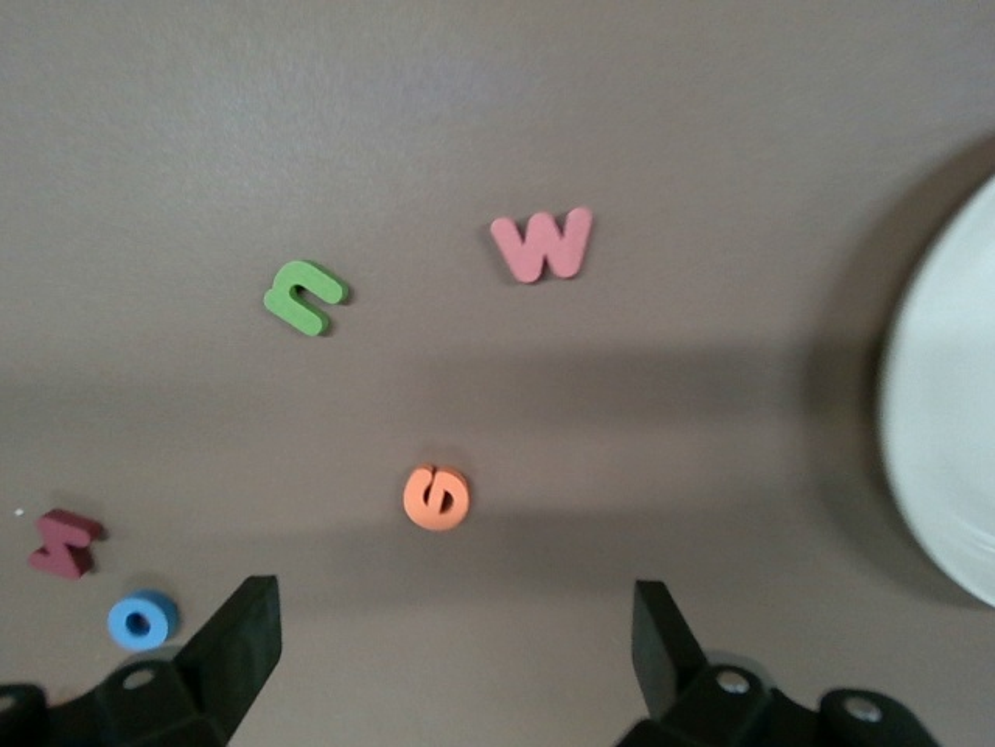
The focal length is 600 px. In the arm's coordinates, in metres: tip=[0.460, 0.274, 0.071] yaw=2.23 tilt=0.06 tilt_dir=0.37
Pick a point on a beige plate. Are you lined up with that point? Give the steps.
Beige plate: at (949, 422)
Where the gripper would land: (476, 487)
Offset right in the image ≈ 0.182 m
Offset up in the image ≈ 0.028 m
Image right, in the arm's axes = (cos(yaw), sin(yaw)) = (cos(2.23), sin(2.23)) = (-0.612, 0.790)
Image up, in the arm's axes = (-sin(yaw), cos(yaw)) = (-0.790, -0.612)
Move = offset right × image right + offset up × image up = 0.182 × (-0.612, 0.790) + 0.028 × (-0.790, -0.612) = (-0.134, 0.127) m
New position = tip + move = (0.460, 0.274) + (-0.134, 0.127) = (0.326, 0.401) m
Distance to move = √((-0.134)² + 0.127²) = 0.185 m
Lined up (within 0.02 m)? 0.185 ≥ 0.02, so no
